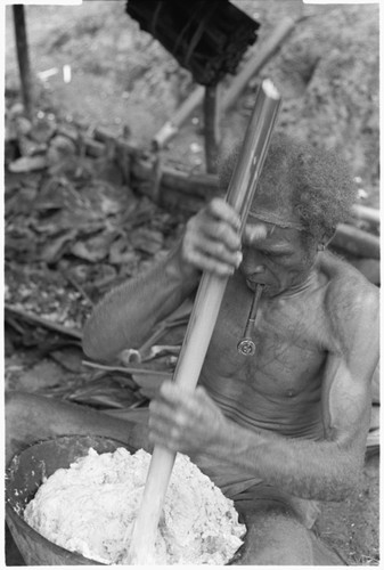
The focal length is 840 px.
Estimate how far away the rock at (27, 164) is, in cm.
623.0
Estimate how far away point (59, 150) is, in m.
6.455
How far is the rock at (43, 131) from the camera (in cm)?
667.6
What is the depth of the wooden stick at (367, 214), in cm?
500.4
